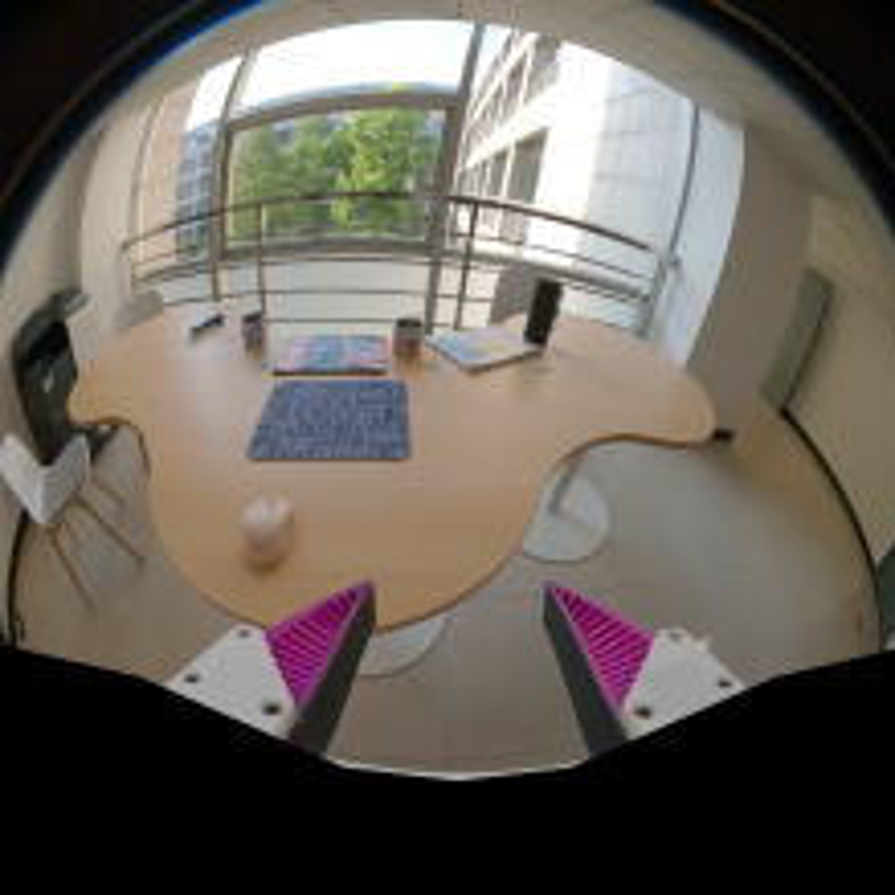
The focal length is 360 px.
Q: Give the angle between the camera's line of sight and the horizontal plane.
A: ~41°
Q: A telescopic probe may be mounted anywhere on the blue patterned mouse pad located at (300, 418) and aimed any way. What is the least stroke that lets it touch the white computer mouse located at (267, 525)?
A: ~5.0 in
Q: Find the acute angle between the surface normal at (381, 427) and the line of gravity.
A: ~1°
